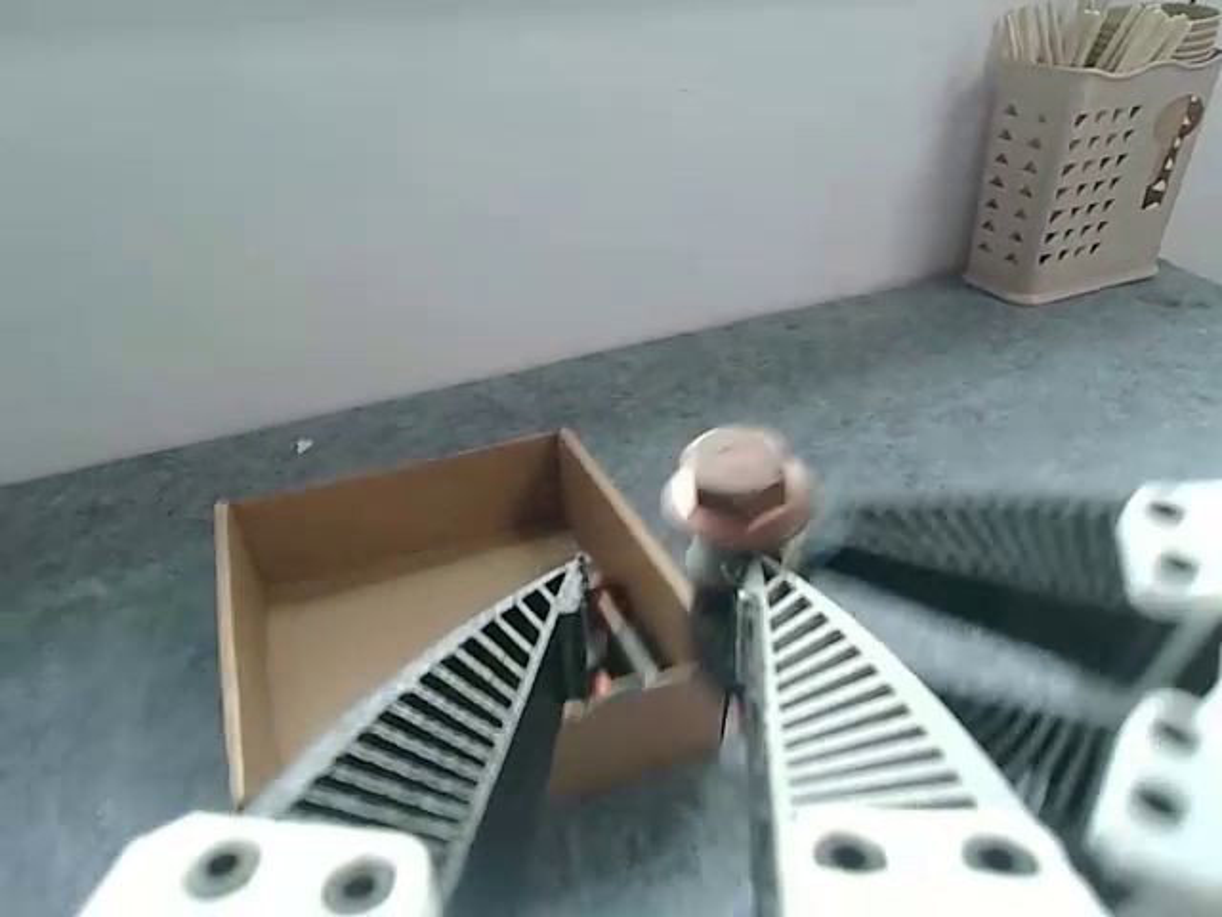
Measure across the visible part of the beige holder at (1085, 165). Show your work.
Actual size ≈ 15.2 cm
Opposite edges: (1073, 294), (1108, 73)
Apparent size = √((1108 − 1073)² + (294 − 73)²) = 224 px
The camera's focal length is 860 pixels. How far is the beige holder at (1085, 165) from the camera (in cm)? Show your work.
Distance = focal length × actual size ÷ apparent size = 860 × 15.2 ÷ 224 = 58.4 cm
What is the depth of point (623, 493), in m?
0.408
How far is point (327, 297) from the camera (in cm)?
47.0
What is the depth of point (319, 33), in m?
0.399
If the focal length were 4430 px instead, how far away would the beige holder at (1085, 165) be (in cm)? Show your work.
Distance = focal length × actual size ÷ apparent size = 4430 × 15.2 ÷ 224 = 300.6 cm
